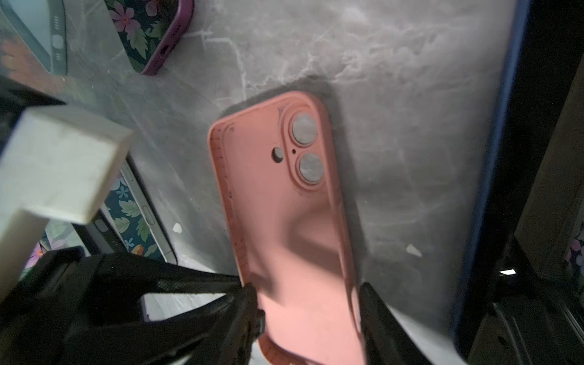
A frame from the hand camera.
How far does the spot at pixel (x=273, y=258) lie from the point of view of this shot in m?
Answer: 0.126 meters
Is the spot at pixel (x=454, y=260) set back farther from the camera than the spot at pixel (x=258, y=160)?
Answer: no
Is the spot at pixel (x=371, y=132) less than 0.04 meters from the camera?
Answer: no
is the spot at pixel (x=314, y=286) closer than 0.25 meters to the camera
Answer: yes
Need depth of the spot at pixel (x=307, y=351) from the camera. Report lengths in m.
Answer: 0.130 meters
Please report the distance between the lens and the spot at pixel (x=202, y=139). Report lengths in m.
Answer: 0.137 meters
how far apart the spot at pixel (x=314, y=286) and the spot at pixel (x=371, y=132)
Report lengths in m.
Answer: 0.084 meters
